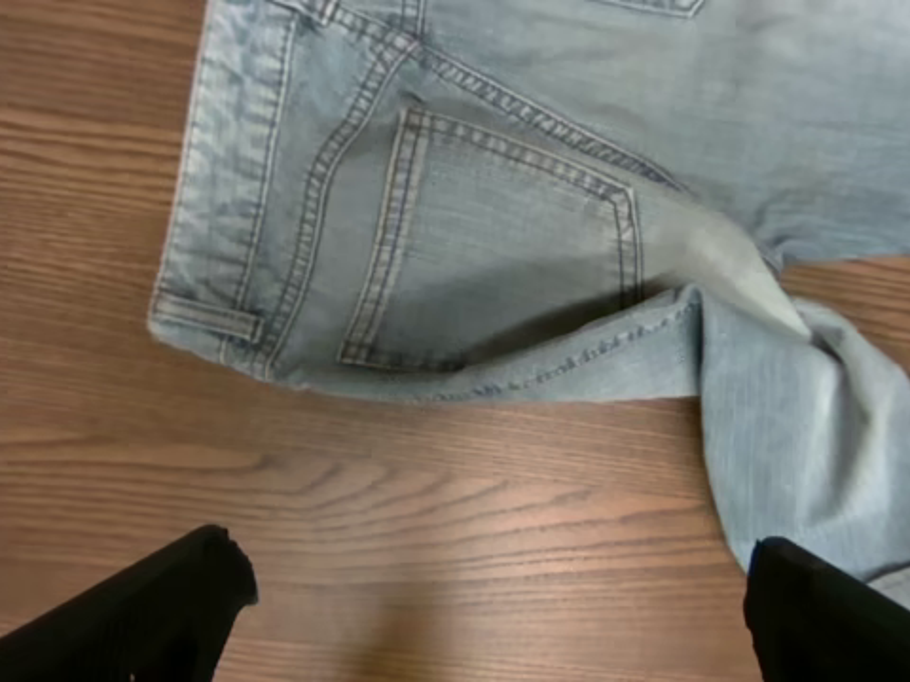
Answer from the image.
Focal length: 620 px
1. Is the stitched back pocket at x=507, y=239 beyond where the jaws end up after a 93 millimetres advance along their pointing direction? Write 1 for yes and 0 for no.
1
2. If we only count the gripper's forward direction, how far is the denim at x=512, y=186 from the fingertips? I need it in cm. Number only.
23.8
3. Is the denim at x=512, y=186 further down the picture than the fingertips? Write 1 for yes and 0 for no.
0
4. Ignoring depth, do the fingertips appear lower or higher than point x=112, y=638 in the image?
higher
